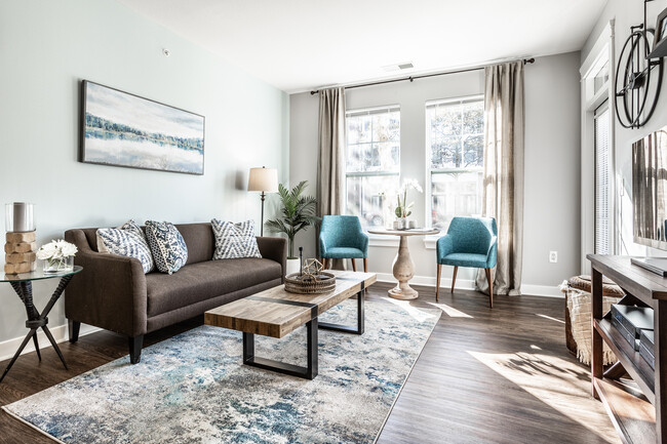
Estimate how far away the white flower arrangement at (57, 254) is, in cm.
212.9
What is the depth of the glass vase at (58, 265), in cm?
215.4
